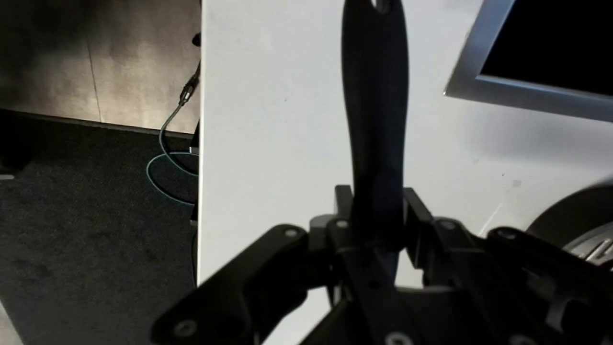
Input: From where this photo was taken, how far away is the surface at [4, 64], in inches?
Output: 39.0 in
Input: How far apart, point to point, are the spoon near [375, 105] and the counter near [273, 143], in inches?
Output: 4.8 in
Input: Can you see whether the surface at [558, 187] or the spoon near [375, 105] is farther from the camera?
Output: The surface at [558, 187]
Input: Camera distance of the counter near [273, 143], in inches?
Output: 9.5 in
